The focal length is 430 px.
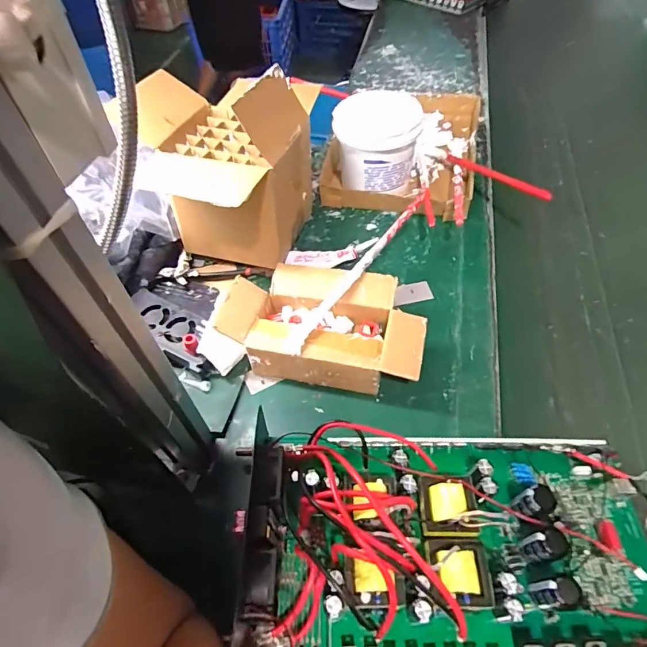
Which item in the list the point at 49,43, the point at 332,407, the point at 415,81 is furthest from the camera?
the point at 415,81

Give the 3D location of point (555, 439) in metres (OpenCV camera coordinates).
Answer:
(0.233, 0.116, 0.427)

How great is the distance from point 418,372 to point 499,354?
13.3 cm

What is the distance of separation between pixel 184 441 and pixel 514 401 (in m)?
0.344

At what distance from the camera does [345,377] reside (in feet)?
1.473

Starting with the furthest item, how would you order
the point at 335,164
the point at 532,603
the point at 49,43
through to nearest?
the point at 335,164 → the point at 532,603 → the point at 49,43

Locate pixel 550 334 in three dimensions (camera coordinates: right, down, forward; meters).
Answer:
(0.275, 0.013, 0.516)

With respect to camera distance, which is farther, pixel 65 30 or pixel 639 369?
pixel 639 369

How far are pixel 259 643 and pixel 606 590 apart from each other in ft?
0.931

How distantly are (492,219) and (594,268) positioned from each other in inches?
6.01

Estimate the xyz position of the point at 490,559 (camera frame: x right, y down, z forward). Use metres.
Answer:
(0.144, 0.203, 0.366)

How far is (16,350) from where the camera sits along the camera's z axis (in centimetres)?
21.6

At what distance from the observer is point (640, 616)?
1.108 feet

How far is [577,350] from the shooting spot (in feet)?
1.637

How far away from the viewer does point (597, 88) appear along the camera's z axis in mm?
1976

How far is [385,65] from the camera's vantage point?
947 millimetres

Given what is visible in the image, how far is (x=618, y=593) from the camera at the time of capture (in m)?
0.349

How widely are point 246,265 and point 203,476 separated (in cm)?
26.9

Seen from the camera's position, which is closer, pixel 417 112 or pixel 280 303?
pixel 280 303

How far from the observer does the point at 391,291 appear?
1.597 feet

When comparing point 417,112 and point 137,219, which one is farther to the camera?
point 417,112

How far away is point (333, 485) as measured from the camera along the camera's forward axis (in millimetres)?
365

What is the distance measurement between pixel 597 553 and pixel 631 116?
2.221 metres
